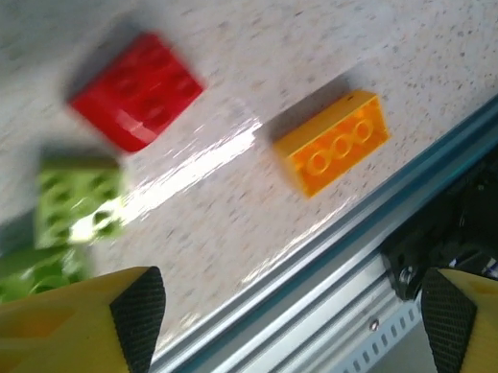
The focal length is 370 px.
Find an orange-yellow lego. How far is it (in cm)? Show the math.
Pixel: (317, 152)
Endpoints: (288, 172), (381, 110)
Size in the image = √((381 − 288)² + (172 − 110)²) = 112 px
True size ≈ 6.4 cm
Distance = focal length × true size ÷ size in the image = 370 × 6.4 ÷ 112 = 21.1 cm
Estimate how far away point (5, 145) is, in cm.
14.7
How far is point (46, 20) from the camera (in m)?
0.14
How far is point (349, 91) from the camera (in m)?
0.23
